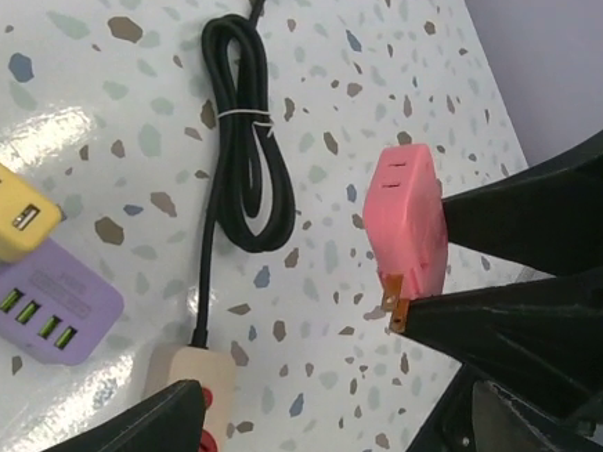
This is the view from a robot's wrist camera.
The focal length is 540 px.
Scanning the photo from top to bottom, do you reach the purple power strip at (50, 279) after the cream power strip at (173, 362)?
no

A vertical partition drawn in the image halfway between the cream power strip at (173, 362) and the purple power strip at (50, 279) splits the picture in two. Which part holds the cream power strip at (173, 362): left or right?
right

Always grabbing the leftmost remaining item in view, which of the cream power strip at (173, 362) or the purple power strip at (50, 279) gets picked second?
the cream power strip

